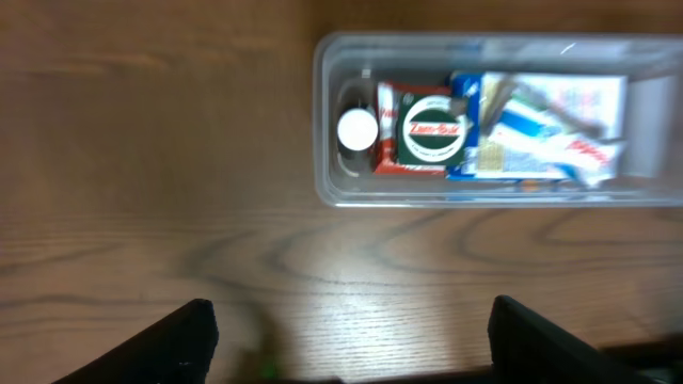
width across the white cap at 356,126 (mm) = 32
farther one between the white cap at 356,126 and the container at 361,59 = container
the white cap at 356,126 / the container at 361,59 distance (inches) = 3
